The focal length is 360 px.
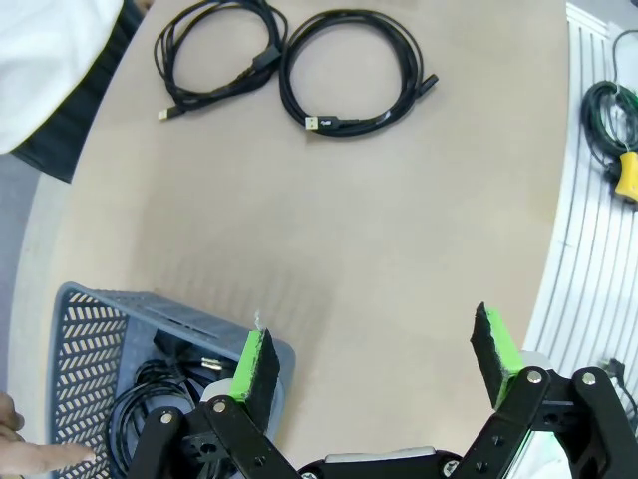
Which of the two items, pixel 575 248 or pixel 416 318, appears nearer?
pixel 416 318

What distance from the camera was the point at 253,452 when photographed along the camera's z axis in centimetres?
7.8

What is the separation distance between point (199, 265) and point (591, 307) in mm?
598

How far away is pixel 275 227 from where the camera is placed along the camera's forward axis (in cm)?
38.0

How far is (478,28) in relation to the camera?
37.7 cm

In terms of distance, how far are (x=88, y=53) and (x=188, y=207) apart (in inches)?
11.54

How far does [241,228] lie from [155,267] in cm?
11.6

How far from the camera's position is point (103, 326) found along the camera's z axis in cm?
33.6

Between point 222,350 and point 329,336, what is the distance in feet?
0.47

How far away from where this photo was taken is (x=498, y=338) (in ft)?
0.36

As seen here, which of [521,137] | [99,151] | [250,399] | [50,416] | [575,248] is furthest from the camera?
[575,248]

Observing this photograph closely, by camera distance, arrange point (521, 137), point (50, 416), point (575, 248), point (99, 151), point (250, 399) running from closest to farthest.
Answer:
point (250, 399), point (50, 416), point (521, 137), point (99, 151), point (575, 248)

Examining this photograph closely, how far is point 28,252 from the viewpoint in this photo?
1.41 meters

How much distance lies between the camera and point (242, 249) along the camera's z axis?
15.00 inches

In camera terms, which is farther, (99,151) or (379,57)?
(99,151)

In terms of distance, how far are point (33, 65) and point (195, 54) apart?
0.23 meters

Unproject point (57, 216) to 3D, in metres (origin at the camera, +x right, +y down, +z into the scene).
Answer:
(-1.252, -0.139, 1.399)

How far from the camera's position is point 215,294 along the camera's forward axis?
0.38 meters

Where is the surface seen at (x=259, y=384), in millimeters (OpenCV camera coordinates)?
(-21, 48, 117)

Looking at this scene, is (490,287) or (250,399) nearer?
(250,399)

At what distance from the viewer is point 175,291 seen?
385 mm

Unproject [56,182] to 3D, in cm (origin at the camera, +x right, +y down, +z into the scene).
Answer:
(-129.3, -30.9, 142.0)

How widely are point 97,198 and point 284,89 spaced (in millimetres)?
274
